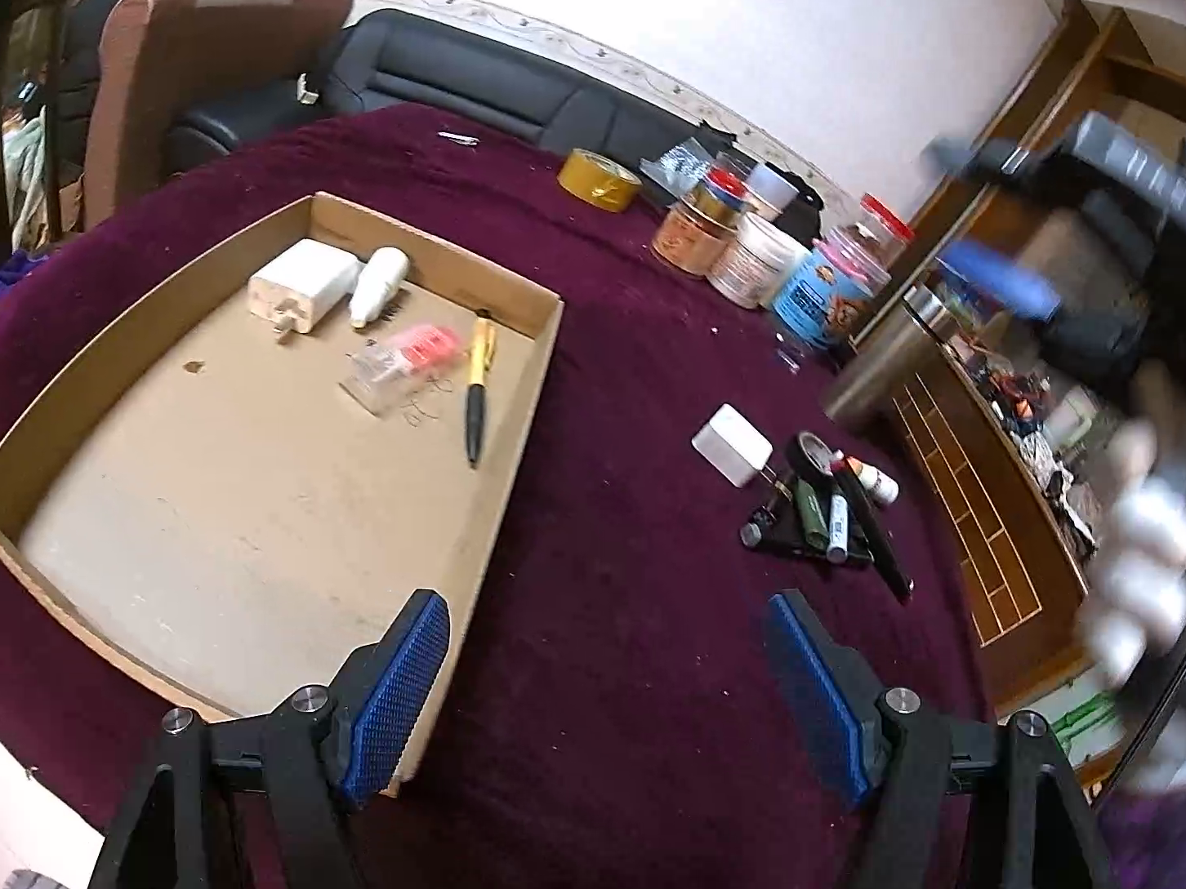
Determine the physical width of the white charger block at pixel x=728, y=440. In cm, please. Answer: 4.9 centimeters
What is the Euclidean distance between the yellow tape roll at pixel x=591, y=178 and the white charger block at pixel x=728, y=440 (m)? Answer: I get 0.437 meters.
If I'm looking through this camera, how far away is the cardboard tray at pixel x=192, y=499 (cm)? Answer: 15.4 centimeters from the camera.
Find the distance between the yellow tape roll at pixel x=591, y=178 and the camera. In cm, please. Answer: It's about 57.3 centimeters away.
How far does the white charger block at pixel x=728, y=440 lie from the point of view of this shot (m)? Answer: Somewhere near 0.335 meters.
